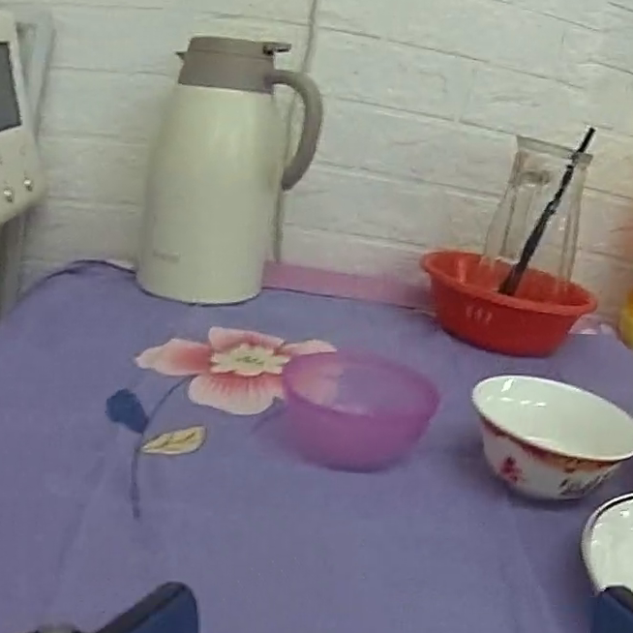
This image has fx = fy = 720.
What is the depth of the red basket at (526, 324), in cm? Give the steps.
Real size ≈ 14.3 cm
Edge pixels: (431, 287), (571, 326)
Size in pixels = √((571 − 431)² + (326 − 287)²) = 145 px
Depth = focal length × real size ÷ size in pixels = 720 × 14.3 ÷ 145 = 71.0 cm
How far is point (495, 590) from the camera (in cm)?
36.3
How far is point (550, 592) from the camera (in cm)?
36.9
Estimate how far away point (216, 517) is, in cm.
37.1
